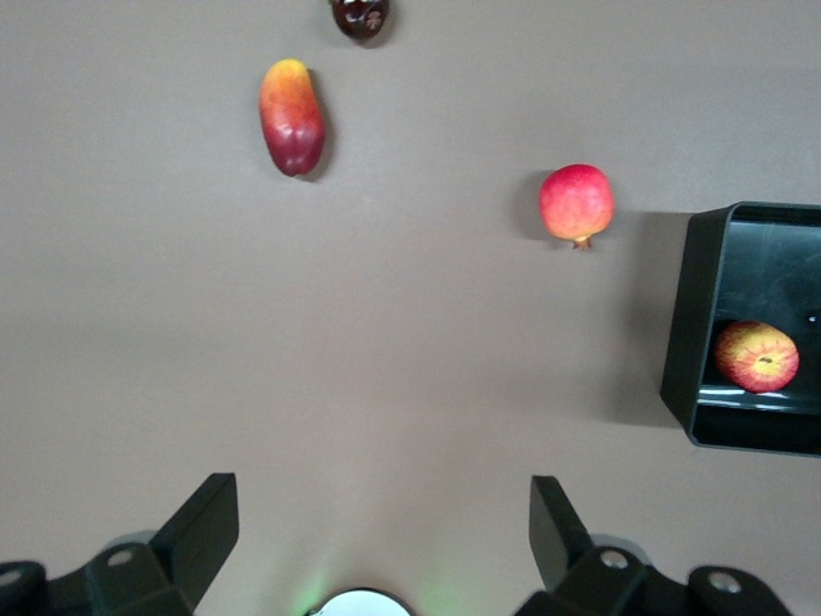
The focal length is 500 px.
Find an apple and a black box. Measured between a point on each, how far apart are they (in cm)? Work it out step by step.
Apple: pixel (757, 356), depth: about 50.6 cm
Black box: pixel (751, 263), depth: about 55.4 cm
Gap in the image plane: about 10.3 cm
Depth gap = 55.4 - 50.6 = 4.8 cm
Distance = sqrt(gap in the image plane^2 + depth gap^2) = sqrt(10.3^2 + 4.8^2) = 11.4 cm
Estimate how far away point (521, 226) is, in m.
0.571
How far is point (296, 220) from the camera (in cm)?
59.6
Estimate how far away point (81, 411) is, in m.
0.674
